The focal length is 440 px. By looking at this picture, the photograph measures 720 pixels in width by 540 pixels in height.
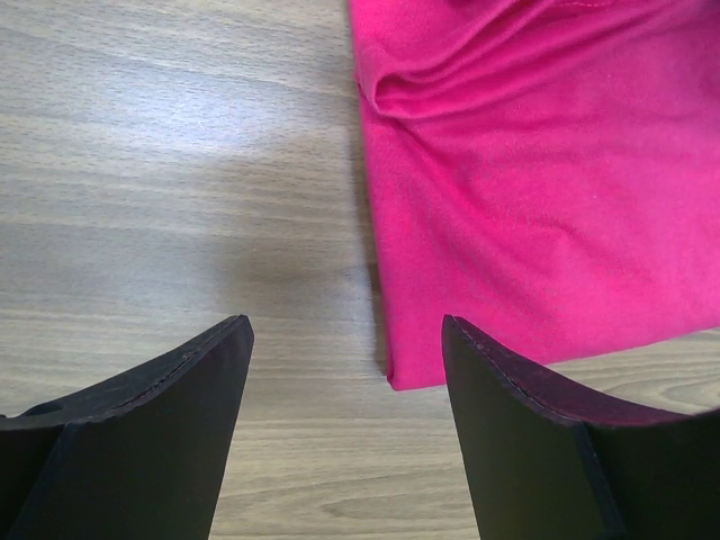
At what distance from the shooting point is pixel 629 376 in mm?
264

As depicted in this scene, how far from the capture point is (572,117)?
19.9 centimetres

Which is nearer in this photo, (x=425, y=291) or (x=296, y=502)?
(x=425, y=291)

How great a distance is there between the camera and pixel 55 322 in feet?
0.628

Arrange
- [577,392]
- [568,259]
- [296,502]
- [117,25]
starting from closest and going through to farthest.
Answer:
[577,392]
[117,25]
[568,259]
[296,502]

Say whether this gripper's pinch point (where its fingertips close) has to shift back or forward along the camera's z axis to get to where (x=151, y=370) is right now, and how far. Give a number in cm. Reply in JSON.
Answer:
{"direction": "back", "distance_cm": 5.4}

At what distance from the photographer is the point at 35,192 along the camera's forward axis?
17.8 centimetres

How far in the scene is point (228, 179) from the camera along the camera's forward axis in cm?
19.1

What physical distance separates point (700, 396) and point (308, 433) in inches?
9.82

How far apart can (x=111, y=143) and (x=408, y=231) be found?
0.130 metres

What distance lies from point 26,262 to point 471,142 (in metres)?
0.198

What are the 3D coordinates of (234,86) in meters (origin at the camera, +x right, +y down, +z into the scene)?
(-0.054, -0.079, 0.182)

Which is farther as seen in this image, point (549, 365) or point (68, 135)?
point (549, 365)

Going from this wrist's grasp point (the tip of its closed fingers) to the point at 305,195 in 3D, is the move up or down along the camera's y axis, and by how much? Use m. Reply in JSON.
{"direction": "up", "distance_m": 0.053}

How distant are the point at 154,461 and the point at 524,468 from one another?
0.066 meters

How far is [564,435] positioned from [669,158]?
213 millimetres

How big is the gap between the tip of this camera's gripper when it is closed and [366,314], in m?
0.071

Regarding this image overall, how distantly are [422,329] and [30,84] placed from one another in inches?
7.49

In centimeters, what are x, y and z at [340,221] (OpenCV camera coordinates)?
(-1.1, -2.6, 20.5)

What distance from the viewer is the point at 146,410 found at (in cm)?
7.8

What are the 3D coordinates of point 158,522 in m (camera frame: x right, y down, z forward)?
(-0.039, 0.047, 0.083)

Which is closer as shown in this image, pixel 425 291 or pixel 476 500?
pixel 476 500

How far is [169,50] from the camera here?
175 millimetres

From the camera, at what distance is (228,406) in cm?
12.5

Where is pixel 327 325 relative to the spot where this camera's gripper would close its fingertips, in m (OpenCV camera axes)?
(-0.011, 0.008, 0.068)

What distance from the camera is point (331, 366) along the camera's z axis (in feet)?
0.731

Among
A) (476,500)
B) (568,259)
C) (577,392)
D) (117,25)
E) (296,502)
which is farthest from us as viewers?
(296,502)
